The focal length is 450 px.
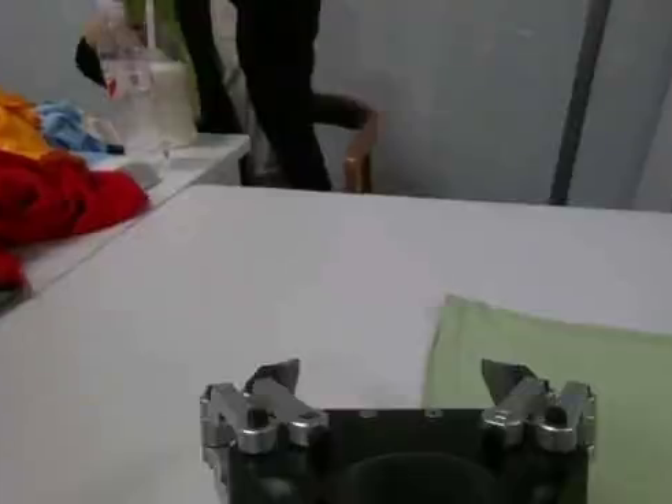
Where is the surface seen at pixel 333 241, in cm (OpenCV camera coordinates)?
(-0.2, -1.1, 49.5)

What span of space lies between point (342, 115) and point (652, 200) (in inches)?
46.25

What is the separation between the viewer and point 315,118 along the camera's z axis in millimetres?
1475

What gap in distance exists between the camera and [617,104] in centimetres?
157.9

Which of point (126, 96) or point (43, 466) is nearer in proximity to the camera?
point (43, 466)

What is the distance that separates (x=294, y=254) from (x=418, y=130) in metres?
1.44

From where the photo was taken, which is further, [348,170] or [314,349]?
[348,170]

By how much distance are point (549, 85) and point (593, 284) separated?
1.47 metres

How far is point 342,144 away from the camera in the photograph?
73.40 inches

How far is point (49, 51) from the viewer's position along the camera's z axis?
1.84 metres

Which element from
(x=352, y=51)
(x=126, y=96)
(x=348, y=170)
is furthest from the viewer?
(x=352, y=51)

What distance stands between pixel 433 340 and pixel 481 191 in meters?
1.61

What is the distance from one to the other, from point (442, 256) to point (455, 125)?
1.42m

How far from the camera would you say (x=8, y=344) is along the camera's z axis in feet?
1.16

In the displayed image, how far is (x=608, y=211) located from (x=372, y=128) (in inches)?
30.15

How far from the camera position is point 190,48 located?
0.89m

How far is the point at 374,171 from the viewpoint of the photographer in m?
1.89

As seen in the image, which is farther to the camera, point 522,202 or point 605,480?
point 522,202

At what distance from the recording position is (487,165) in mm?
1782

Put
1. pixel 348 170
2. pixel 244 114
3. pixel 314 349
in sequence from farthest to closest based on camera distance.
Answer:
pixel 348 170, pixel 244 114, pixel 314 349

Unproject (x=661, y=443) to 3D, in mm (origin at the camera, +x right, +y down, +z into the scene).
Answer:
(194, 114, 253)

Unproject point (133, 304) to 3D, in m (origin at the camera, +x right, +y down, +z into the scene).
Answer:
(-0.173, 0.045, 0.398)

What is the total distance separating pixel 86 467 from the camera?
25.7 cm
